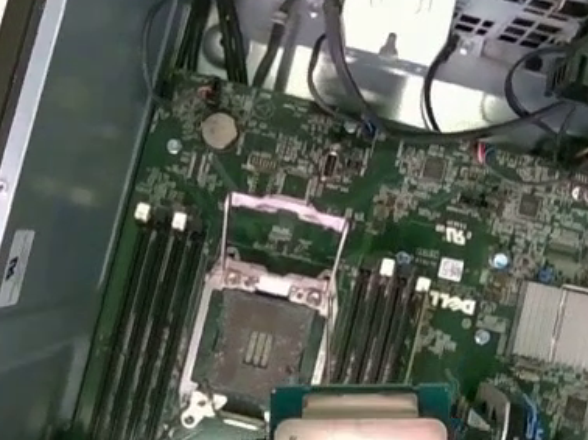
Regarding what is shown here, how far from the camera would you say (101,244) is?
33.3cm

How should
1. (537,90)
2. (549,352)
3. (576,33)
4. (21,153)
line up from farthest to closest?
1. (537,90)
2. (549,352)
3. (576,33)
4. (21,153)

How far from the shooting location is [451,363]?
34.4cm

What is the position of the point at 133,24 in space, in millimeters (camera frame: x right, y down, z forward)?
(-76, -93, 294)

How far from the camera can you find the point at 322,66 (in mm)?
366

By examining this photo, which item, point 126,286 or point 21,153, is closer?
point 21,153

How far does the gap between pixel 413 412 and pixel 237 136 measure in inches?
8.97

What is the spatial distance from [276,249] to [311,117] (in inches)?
3.07

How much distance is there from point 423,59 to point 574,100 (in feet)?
0.29

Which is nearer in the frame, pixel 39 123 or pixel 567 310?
pixel 39 123

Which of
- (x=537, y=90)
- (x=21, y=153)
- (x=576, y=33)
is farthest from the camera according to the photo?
(x=537, y=90)

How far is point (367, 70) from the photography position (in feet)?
1.20

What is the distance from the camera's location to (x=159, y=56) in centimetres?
34.6

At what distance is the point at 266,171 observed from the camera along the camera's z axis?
35.1 centimetres

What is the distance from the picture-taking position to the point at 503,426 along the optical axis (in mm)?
275

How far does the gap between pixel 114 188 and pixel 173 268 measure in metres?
0.05

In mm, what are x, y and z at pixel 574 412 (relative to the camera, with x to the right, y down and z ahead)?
(159, 109, 340)

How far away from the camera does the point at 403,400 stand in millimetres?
155

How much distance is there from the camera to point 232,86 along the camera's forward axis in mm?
354

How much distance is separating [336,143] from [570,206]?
0.455ft

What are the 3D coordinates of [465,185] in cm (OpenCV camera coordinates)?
(9.8, -2.0, 34.8)

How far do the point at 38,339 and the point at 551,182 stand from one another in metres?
0.28

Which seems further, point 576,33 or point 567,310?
point 567,310
